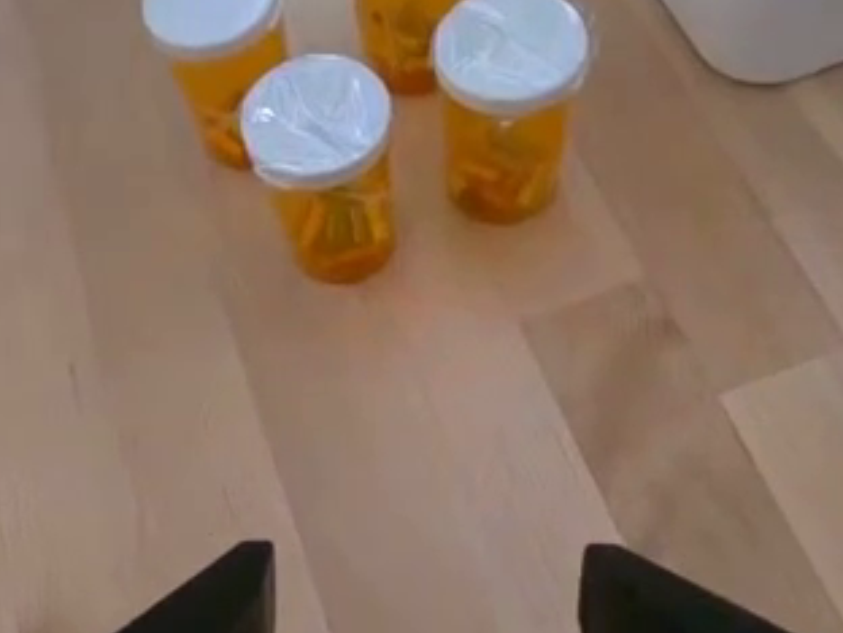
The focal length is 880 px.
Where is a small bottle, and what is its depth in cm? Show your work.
Location: (512, 39)
Opposite edges: (447, 105), (571, 105)
Apparent size = 571 - 447 = 124 px
Actual size ≈ 3.7 cm
Distance from the camera = focal length * actual size / apparent size = 880 * 3.7 / 124 = 26.3 cm
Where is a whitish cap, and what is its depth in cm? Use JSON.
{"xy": [212, 1], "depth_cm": 27.6}
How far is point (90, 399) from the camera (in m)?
0.30
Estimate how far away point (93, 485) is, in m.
0.29
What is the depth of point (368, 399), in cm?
28.9
